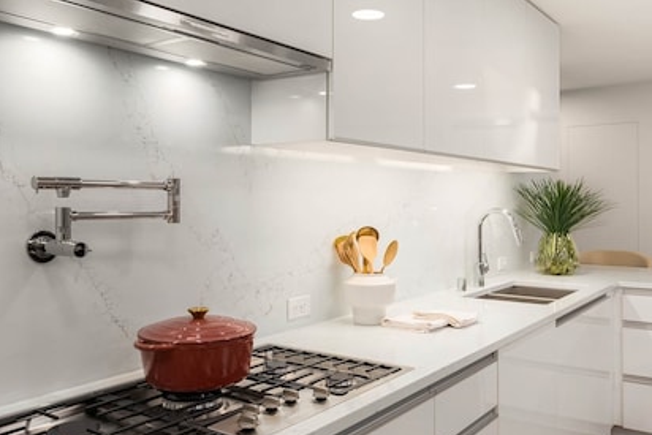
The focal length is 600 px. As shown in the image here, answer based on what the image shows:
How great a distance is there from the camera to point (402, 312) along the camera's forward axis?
2.43 m

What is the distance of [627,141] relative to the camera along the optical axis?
515 centimetres

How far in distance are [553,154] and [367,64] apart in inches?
74.4

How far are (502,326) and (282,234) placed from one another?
0.86 m

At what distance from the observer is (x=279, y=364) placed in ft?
5.63

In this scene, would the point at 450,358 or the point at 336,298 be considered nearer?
the point at 450,358

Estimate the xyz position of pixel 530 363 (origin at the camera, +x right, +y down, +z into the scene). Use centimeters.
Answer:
(77, 55, 219)

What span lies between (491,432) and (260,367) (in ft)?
2.61

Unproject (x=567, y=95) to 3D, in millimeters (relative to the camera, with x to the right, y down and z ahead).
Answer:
(2253, -1136, 5490)

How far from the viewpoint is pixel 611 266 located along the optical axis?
4.14 m

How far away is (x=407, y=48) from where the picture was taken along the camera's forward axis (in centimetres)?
209

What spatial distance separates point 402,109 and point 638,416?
247cm

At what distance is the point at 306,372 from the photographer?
5.38 feet

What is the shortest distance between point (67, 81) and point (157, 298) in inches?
23.7

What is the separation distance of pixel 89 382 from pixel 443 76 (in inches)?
63.0

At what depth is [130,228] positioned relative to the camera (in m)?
1.64

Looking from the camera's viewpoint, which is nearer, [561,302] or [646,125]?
[561,302]

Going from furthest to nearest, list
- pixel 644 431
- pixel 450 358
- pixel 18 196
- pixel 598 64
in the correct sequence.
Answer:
pixel 598 64 > pixel 644 431 > pixel 450 358 > pixel 18 196

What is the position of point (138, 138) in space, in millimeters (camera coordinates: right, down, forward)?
(-495, -209, 1656)

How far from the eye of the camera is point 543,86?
320 centimetres

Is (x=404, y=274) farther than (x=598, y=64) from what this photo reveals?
No

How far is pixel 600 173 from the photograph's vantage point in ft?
17.3

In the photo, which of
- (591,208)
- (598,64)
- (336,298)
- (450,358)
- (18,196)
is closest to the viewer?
(18,196)
